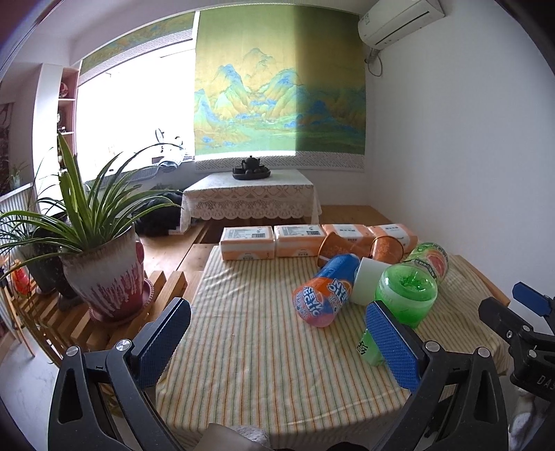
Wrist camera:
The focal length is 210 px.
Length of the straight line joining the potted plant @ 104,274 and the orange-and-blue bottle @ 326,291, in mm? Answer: 311 mm.
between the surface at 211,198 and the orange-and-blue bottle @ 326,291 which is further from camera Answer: The surface at 211,198.
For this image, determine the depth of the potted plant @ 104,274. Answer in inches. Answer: 8.9 in.
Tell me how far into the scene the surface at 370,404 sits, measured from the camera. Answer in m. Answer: 0.164 m.
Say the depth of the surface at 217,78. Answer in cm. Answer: 134.5 cm.
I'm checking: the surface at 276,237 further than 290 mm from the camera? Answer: Yes.
